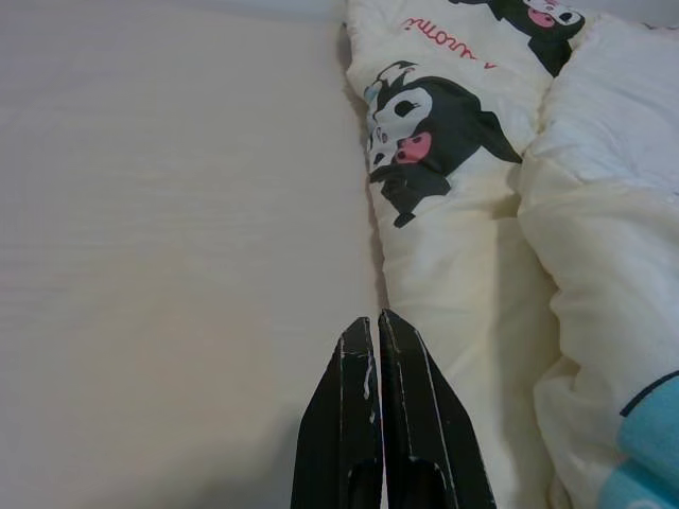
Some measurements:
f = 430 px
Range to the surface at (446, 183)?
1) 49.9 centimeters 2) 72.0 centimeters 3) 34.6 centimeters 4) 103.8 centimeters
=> 3) 34.6 centimeters
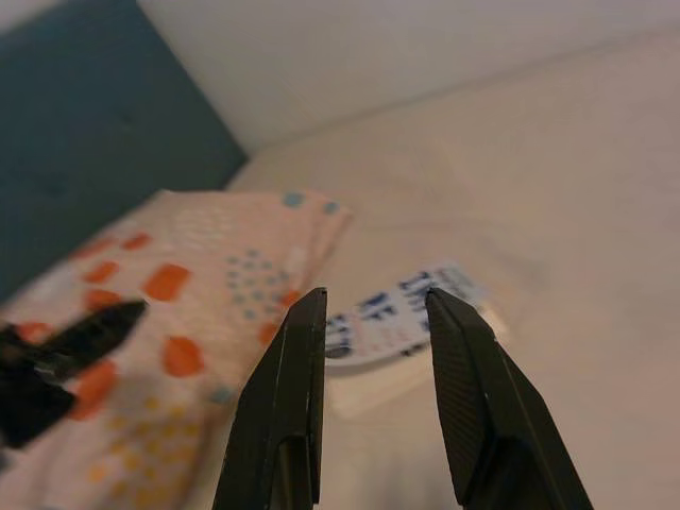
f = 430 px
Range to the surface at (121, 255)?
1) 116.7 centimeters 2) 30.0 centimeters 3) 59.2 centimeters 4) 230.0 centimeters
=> 3) 59.2 centimeters
